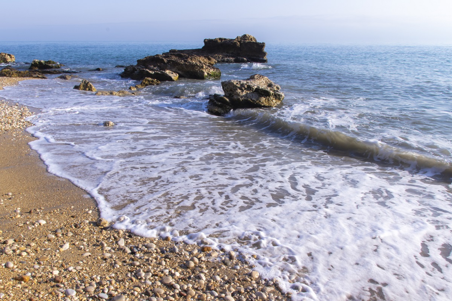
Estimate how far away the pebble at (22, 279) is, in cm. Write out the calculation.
Edge pixels: (14, 277), (28, 280)
Physical size ≈ 13.0 cm
Size in pixels = √((28 - 14)² + (280 - 277)²) = 14 px
Focal length ≈ 310 px
Depth = focal length × physical size / size in pixels = 310 × 13.0 / 14 = 287.9 cm
